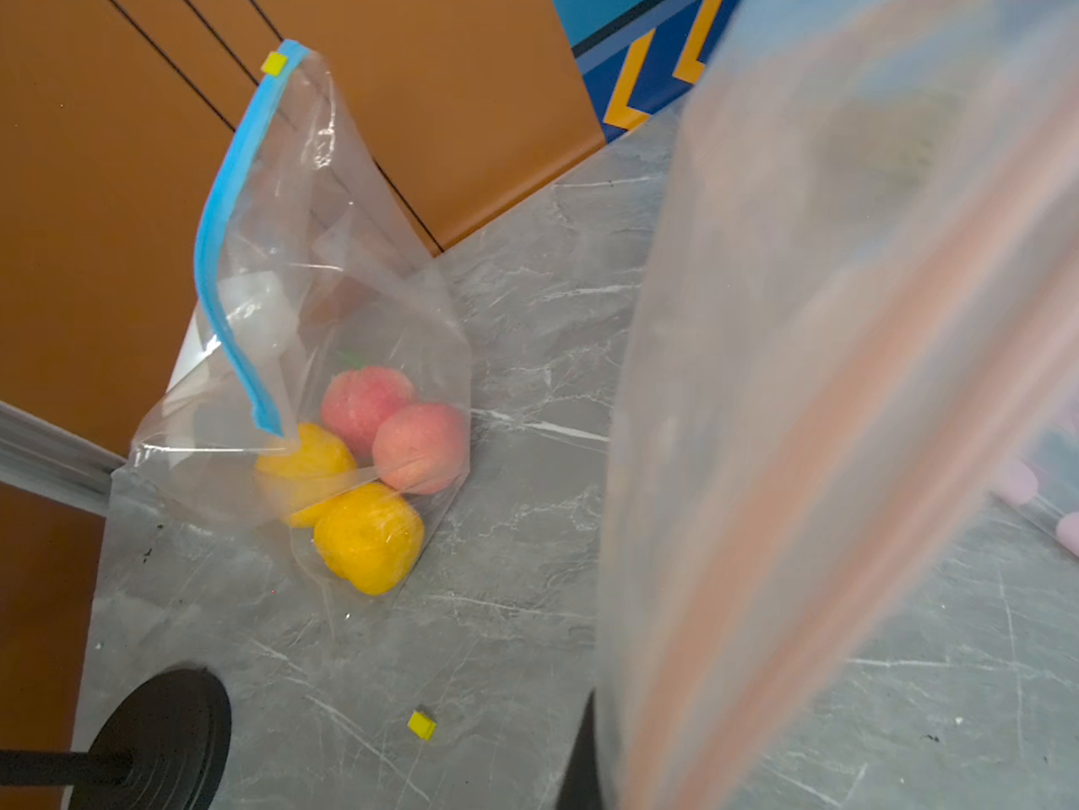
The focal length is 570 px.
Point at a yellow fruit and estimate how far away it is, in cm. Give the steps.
Pixel: (368, 535)
Edge pixels: (330, 508), (412, 565)
Size in pixels = √((412 - 330)² + (565 - 508)²) = 100 px
True size ≈ 6.1 cm
Distance = focal length × true size / size in pixels = 570 × 6.1 / 100 = 34.8 cm
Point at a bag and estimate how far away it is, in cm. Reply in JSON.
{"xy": [295, 281], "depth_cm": 32.1}
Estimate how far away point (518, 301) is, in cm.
49.1
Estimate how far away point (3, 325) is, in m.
0.472
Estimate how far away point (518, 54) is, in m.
0.505
